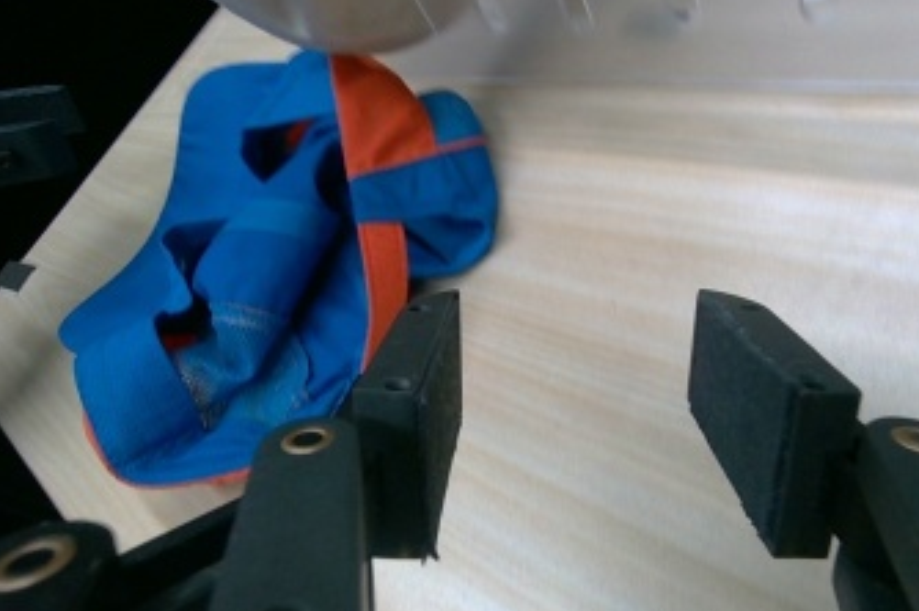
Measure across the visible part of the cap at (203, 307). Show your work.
Physical size ≈ 16.4 cm
Opposite edges: (88, 426), (414, 94)
Apparent size = √((414 − 88)² + (426 − 94)²) = 465 px
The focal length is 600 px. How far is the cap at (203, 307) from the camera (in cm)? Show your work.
Depth = focal length × physical size / apparent size = 600 × 16.4 / 465 = 21.2 cm
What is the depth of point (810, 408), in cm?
7.0
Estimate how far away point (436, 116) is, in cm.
22.5
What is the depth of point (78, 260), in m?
0.385
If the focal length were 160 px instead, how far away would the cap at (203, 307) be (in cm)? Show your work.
Depth = focal length × physical size / apparent size = 160 × 16.4 / 465 = 5.6 cm
